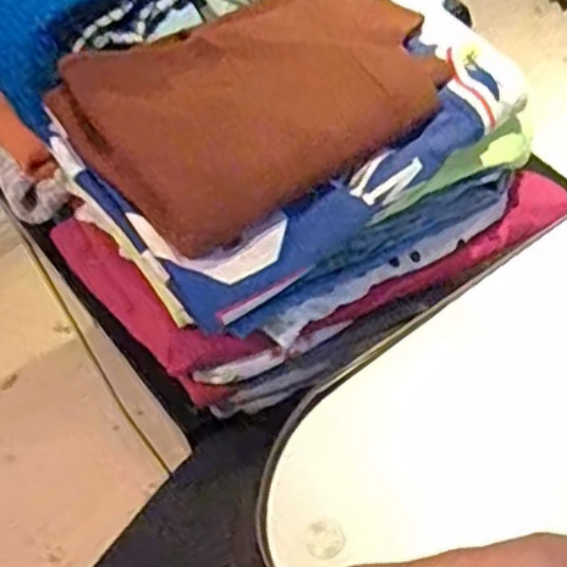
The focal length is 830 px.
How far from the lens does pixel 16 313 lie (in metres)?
1.40

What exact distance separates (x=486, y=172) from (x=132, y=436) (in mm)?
794

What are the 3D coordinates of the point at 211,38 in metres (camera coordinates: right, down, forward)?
(-0.045, -0.161, 0.601)

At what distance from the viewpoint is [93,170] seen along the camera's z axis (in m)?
0.56

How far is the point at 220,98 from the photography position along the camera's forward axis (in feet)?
1.84

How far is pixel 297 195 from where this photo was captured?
1.763 feet

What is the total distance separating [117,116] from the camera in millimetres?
551

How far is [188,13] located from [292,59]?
13.6 centimetres

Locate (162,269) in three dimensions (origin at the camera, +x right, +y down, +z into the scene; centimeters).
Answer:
(-7.2, -0.7, 52.2)

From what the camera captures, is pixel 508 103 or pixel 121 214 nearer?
pixel 121 214

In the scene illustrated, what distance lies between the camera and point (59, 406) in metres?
1.28

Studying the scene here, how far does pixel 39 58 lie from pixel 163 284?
208 millimetres

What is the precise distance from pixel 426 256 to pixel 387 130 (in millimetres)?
104

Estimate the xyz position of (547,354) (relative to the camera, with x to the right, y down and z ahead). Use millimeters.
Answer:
(195, 51, 592)

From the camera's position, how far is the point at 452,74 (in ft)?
1.93

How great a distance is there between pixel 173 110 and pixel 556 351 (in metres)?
0.31

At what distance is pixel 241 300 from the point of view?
513mm

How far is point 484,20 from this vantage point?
174.4 centimetres

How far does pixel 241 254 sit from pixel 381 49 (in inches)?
7.03
